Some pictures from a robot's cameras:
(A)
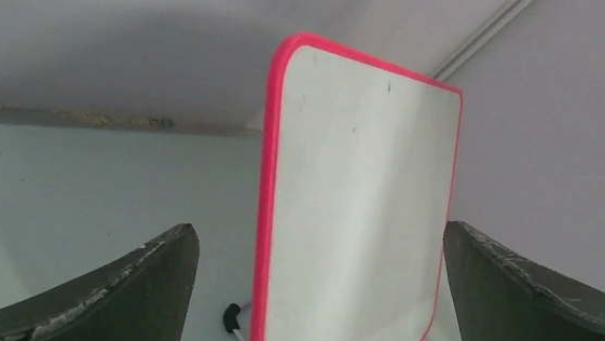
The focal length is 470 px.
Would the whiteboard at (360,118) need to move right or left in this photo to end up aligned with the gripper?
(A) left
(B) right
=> A
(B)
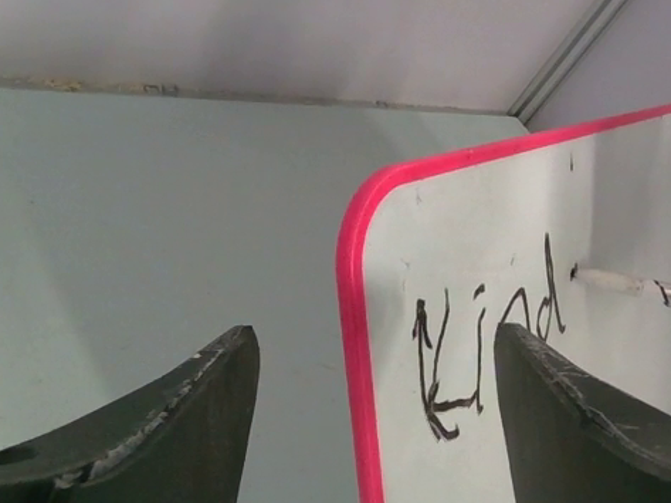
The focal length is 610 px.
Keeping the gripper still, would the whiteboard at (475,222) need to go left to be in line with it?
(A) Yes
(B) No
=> A
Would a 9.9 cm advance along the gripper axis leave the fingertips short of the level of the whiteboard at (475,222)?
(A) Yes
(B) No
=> B
